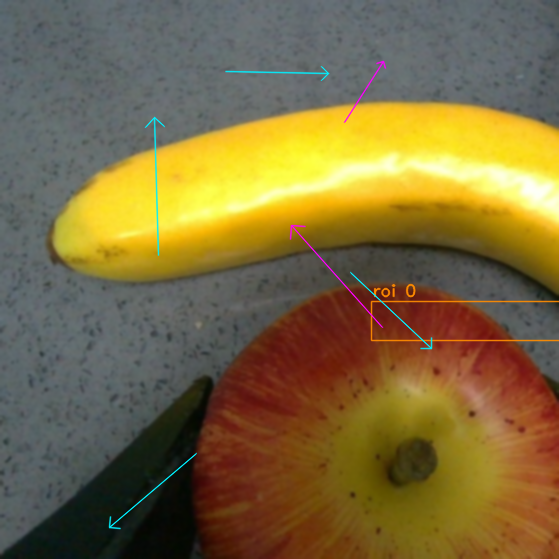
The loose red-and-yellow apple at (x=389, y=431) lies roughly 3 cm from the fingertips.
